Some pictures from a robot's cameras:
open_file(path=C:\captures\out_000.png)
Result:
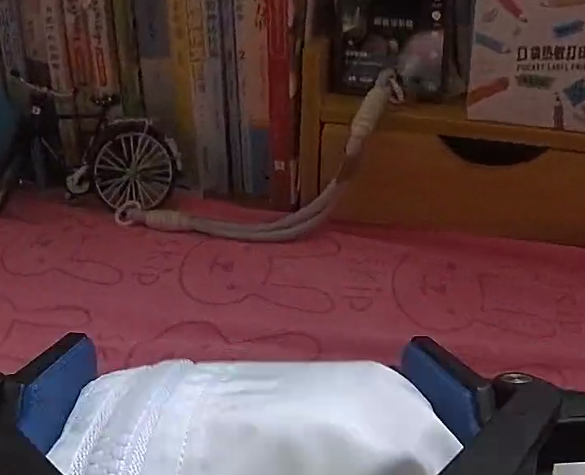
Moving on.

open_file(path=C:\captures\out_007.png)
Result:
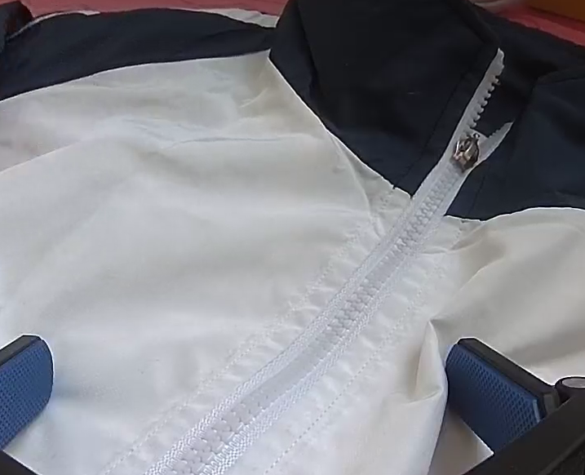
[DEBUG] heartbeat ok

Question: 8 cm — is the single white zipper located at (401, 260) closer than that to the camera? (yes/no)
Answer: No.

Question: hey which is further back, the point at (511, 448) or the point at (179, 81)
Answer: The point at (179, 81).

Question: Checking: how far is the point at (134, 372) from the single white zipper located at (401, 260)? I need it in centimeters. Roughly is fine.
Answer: ~8 cm.

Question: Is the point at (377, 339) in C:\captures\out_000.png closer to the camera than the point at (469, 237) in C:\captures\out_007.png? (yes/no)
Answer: No.

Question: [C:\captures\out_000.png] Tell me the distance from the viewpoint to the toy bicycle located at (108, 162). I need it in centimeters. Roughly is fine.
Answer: ~44 cm.

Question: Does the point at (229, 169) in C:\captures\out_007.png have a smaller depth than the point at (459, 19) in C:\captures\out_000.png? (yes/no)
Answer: Yes.

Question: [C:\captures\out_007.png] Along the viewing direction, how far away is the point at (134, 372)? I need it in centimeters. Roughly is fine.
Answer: ~13 cm.

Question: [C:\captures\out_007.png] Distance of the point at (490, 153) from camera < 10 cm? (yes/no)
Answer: No.

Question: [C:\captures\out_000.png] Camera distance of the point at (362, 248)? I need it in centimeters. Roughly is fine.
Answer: ~40 cm.

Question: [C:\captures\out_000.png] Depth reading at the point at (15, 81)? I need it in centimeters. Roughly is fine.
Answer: ~42 cm.

